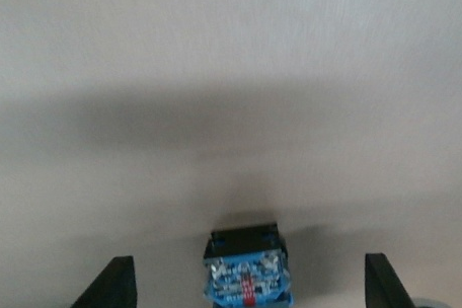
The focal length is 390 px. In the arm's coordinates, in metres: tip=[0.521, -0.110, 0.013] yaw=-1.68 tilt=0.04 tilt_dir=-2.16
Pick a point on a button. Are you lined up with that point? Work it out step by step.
Button: at (247, 296)
Going straight down, the gripper lands at: (250, 261)
Gap right in the image ≈ -0.001 m
Gap up in the image ≈ -0.010 m
Image right, in the arm's axes = (cos(yaw), sin(yaw)) = (cos(-1.68), sin(-1.68)) = (-0.109, -0.994)
Image up, in the arm's axes = (-sin(yaw), cos(yaw)) = (0.994, -0.109)
Move = gap right × image right + gap up × image up = -0.001 × (-0.109, -0.994) + (-0.010) × (0.994, -0.109) = (-0.010, 0.002) m
Target = tip + move = (0.521, -0.110) + (-0.010, 0.002) = (0.511, -0.108) m
Distance to move = √((-0.010)² + 0.002²) = 0.010 m
Lined up (within 0.02 m)? 0.010 < 0.02, so yes
